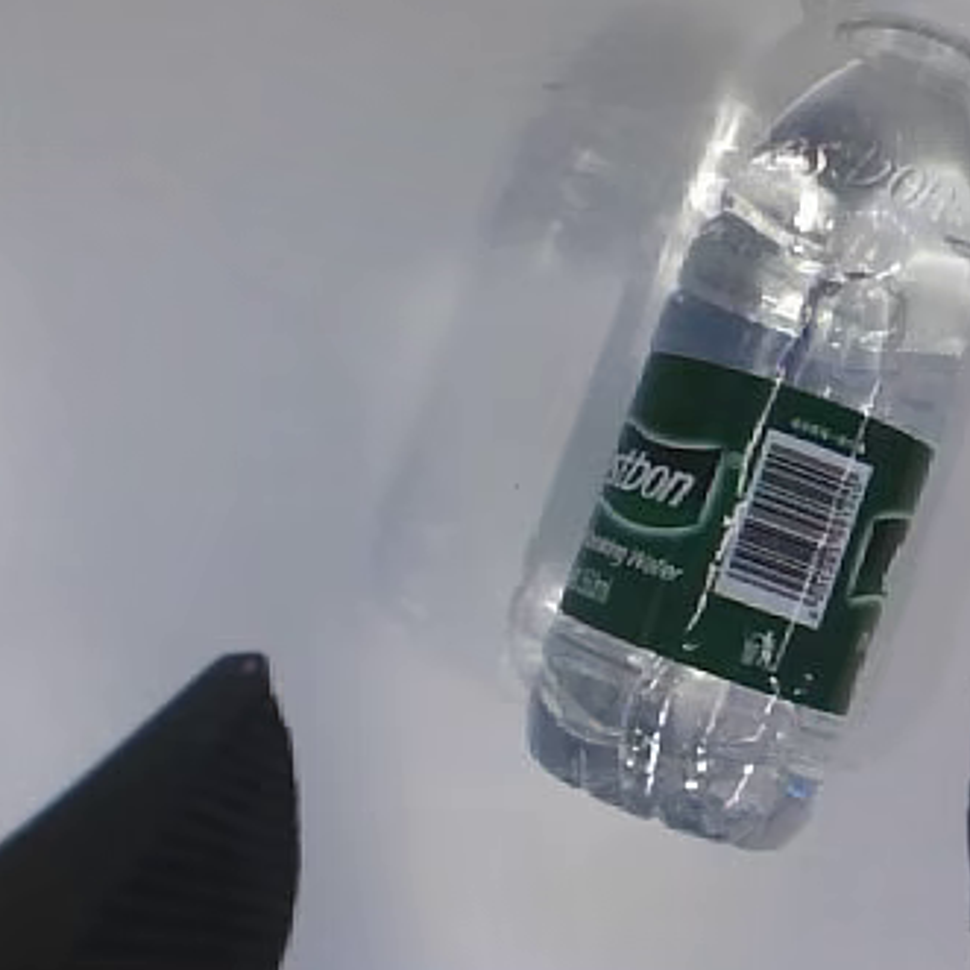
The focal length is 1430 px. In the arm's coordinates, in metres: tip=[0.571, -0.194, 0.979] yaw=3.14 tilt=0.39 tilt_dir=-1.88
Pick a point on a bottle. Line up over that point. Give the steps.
Bottle: pixel (766, 505)
Spot straight below the gripper: (503, 457)
Offset right in the image ~ 0.043 m
Offset up in the image ~ -0.003 m
Image right, in the arm's axes = (cos(yaw), sin(yaw)) = (cos(3.14), sin(3.14)) = (-1.000, 0.002)
Image up, in the arm's axes = (-sin(yaw), cos(yaw)) = (-0.002, -1.000)
Move = offset right * image right + offset up * image up = 0.043 * (-1.000, 0.002) + (-0.003) * (-0.002, -1.000) = (-0.043, 0.003) m
Goal = tip + move = (0.571, -0.194) + (-0.043, 0.003) = (0.528, -0.191) m
Distance to move = sqrt((-0.043)**2 + 0.003**2) = 0.043 m
Lined up to begin with (within 0.02 m)? 0.043 >= 0.02, so no
